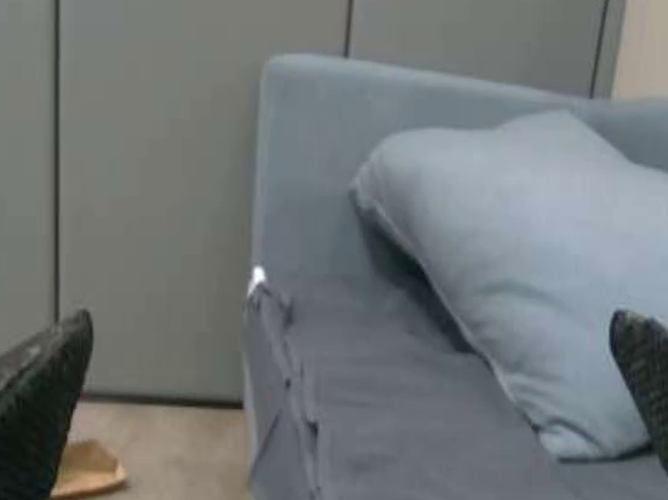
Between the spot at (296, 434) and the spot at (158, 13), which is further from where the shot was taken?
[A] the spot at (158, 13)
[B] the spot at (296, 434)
A
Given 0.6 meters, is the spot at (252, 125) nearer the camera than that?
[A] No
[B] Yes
A
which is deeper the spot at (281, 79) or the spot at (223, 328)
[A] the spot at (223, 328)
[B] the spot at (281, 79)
A
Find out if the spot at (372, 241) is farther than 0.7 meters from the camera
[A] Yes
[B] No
A
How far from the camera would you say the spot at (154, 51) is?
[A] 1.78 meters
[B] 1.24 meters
B
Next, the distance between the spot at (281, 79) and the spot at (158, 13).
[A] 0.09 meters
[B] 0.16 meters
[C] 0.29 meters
C
